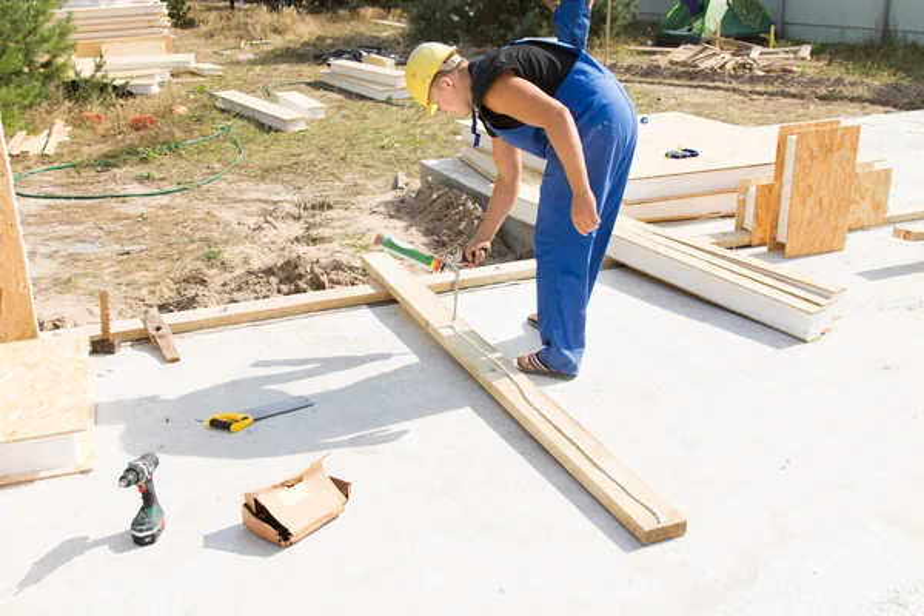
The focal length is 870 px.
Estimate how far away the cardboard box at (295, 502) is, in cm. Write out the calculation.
Edge pixels: (247, 528), (349, 482)
Physical size: about 37.3 cm
Size in pixels = sqrt((349 - 247)^2 + (528 - 482)^2) = 112 px
Depth = focal length * physical size / size in pixels = 870 * 37.3 / 112 = 289.7 cm
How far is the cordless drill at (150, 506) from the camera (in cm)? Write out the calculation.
Edge pixels: (139, 456), (147, 545)
Physical size: about 29.1 cm
Size in pixels = sqrt((147 - 139)^2 + (545 - 456)^2) = 89 px
Depth = focal length * physical size / size in pixels = 870 * 29.1 / 89 = 284.5 cm
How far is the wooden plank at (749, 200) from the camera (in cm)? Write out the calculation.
Edge pixels: (756, 177), (751, 230)
Physical size: about 35.1 cm
Size in pixels = sqrt((756 - 751)^2 + (230 - 177)^2) = 53 px
Depth = focal length * physical size / size in pixels = 870 * 35.1 / 53 = 576.2 cm
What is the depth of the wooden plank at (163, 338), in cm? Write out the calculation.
Edge pixels: (147, 309), (174, 362)
Physical size: about 29.3 cm
Size in pixels = sqrt((174 - 147)^2 + (362 - 309)^2) = 59 px
Depth = focal length * physical size / size in pixels = 870 * 29.3 / 59 = 432.1 cm
